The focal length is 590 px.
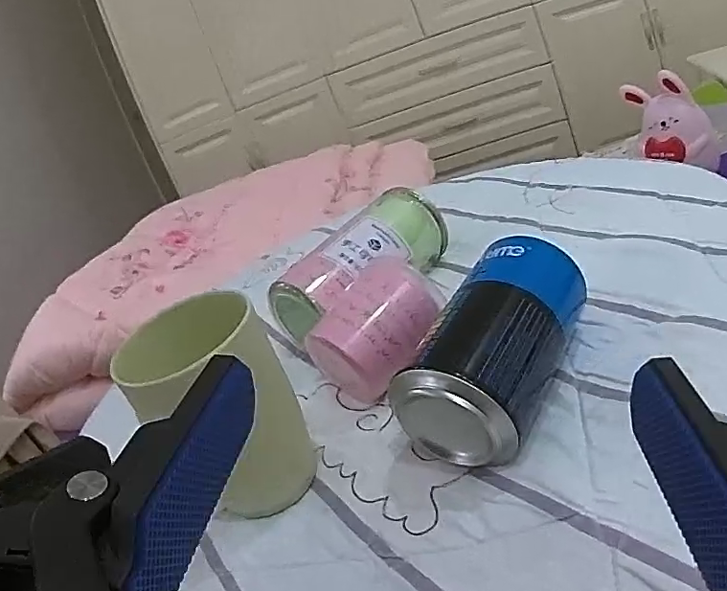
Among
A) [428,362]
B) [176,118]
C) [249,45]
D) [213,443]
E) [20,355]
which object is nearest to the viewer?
[213,443]

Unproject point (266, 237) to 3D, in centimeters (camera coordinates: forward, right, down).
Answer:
(126.8, -21.0, -12.3)

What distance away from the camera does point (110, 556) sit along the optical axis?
7.3 cm

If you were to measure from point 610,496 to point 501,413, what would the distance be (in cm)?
5.9

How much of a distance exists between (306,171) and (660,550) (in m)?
1.535

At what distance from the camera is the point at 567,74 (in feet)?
6.314

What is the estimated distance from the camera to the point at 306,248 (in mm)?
612

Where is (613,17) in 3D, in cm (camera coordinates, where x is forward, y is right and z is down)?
(178.3, 87.1, -96.8)

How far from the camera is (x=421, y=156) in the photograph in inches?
65.71

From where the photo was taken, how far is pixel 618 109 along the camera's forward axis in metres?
1.948

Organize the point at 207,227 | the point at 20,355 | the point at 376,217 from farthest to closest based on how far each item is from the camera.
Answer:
the point at 207,227, the point at 20,355, the point at 376,217

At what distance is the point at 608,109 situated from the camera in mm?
1956

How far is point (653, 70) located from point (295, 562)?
2128 mm

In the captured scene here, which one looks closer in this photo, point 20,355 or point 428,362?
point 428,362

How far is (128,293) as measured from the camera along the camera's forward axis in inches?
46.99

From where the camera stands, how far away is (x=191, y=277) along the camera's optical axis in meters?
1.180

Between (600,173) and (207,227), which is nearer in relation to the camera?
(600,173)

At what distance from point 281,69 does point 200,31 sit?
370 mm

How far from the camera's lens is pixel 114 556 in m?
0.073

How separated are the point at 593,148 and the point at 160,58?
68.99 inches

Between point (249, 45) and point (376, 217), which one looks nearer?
point (376, 217)

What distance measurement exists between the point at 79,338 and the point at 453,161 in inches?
59.90

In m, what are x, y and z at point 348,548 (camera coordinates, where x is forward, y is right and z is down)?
(0.259, -0.010, 0.118)
